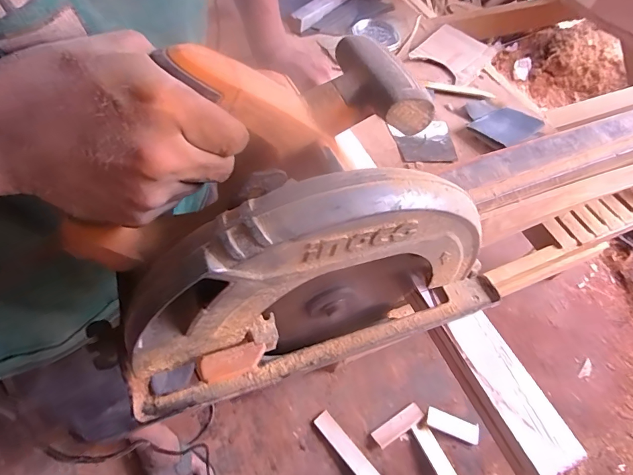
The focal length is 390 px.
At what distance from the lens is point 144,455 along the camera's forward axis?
94.9cm

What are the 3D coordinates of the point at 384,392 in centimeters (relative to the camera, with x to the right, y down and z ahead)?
(19.7, 44.6, 112.6)

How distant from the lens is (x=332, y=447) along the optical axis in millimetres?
1041

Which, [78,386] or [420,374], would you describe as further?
[420,374]

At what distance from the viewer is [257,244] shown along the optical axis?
0.573 feet

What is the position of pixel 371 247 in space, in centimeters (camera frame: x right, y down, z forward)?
(3.0, 0.5, 21.0)

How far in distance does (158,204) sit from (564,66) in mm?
2538

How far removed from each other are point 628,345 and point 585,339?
147 millimetres

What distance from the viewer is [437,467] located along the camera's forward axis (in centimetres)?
101.2

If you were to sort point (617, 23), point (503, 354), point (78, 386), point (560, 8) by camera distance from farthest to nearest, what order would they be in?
point (560, 8) → point (617, 23) → point (78, 386) → point (503, 354)

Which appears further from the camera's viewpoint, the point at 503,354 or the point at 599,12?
the point at 599,12

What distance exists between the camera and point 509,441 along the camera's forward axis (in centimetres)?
28.4

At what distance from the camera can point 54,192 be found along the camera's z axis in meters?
0.188

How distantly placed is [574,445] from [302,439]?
885mm

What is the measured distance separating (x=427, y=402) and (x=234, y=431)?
54.0 centimetres

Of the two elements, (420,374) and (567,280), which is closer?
(420,374)

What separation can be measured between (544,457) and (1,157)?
368 millimetres

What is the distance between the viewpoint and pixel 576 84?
2.043 meters

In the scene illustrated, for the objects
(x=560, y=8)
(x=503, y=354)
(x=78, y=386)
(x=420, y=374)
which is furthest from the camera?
(x=420, y=374)

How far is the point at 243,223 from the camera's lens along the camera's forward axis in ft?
0.576

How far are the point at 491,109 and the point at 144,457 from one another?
106.8 cm

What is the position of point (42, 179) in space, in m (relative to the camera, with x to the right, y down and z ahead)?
(-0.129, -0.028, 0.182)

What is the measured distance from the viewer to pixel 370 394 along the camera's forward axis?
44.08 inches
